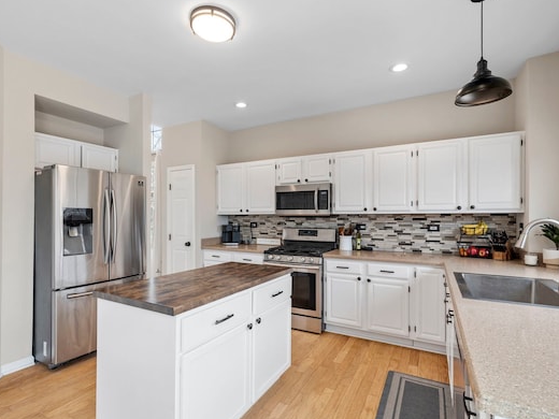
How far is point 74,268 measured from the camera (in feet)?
8.77

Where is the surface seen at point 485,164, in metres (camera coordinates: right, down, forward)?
(2.01, -0.44, 3.02)

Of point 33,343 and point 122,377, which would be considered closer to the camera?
point 122,377

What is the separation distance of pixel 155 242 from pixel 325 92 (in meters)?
3.63

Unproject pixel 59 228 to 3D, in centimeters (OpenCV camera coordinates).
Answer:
(-195, 17, 255)

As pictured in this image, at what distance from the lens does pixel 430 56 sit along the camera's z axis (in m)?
2.71

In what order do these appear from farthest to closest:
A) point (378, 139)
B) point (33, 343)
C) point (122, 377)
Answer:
point (378, 139), point (33, 343), point (122, 377)

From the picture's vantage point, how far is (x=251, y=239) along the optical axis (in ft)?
15.5

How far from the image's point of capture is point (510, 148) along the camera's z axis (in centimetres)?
293

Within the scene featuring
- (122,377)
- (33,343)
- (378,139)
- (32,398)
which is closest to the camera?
(122,377)

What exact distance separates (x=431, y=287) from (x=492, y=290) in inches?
32.9

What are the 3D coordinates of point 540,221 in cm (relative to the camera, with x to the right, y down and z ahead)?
(139, 7, 166)

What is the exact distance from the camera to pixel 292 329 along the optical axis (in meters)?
3.59

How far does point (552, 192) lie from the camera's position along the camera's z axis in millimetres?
2677

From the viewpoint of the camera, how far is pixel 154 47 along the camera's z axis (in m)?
2.50

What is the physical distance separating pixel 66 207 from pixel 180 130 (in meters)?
2.38

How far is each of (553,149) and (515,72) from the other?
2.89 ft

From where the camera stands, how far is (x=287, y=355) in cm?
248

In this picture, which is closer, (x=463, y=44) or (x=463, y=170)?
(x=463, y=44)

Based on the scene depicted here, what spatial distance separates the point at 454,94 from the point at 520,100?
2.07ft

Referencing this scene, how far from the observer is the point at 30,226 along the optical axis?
2644 millimetres

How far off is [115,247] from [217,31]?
225 cm
